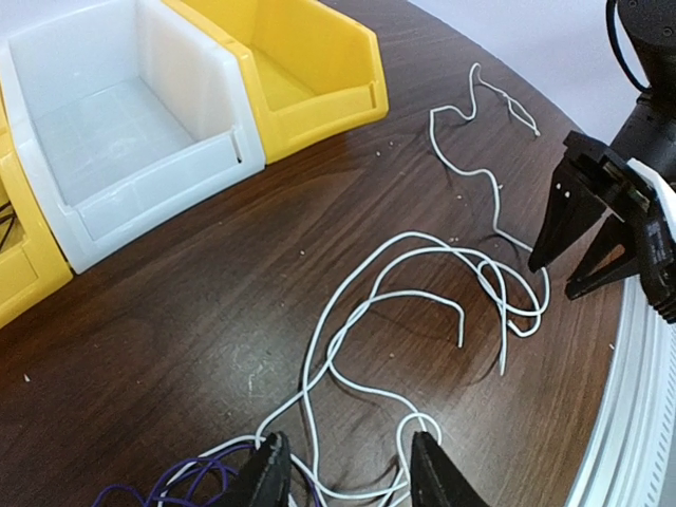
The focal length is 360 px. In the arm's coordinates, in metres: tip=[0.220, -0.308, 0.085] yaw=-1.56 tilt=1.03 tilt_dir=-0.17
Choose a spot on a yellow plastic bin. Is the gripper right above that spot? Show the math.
Yellow plastic bin: pixel (311, 68)
Going straight down, the gripper lands at: (305, 455)
Gap right in the image ≈ -0.025 m
Gap up in the image ≈ 0.286 m
Image right, in the arm's axes = (cos(yaw), sin(yaw)) = (cos(-1.56), sin(-1.56)) = (0.011, -1.000)
Image up, in the arm's axes = (-sin(yaw), cos(yaw)) = (1.000, 0.011)
Move = gap right × image right + gap up × image up = -0.025 × (0.011, -1.000) + 0.286 × (1.000, 0.011) = (0.286, 0.028) m
New position = tip + move = (0.220, -0.308) + (0.286, 0.028) = (0.506, -0.280) m
Distance to move = √(0.286² + 0.028²) = 0.287 m
Lined up (within 0.02 m)? 0.287 ≥ 0.02, so no
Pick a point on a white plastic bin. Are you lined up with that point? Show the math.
White plastic bin: pixel (132, 124)
Going straight down, the gripper lands at: (305, 455)
Gap right in the image ≈ -0.149 m
Gap up in the image ≈ 0.196 m
Image right, in the arm's axes = (cos(yaw), sin(yaw)) = (cos(-1.56), sin(-1.56)) = (0.011, -1.000)
Image up, in the arm's axes = (-sin(yaw), cos(yaw)) = (1.000, 0.011)
Move = gap right × image right + gap up × image up = -0.149 × (0.011, -1.000) + 0.196 × (1.000, 0.011) = (0.194, 0.151) m
New position = tip + move = (0.220, -0.308) + (0.194, 0.151) = (0.414, -0.157) m
Distance to move = √(0.194² + 0.151²) = 0.246 m
Lined up (within 0.02 m)? 0.246 ≥ 0.02, so no
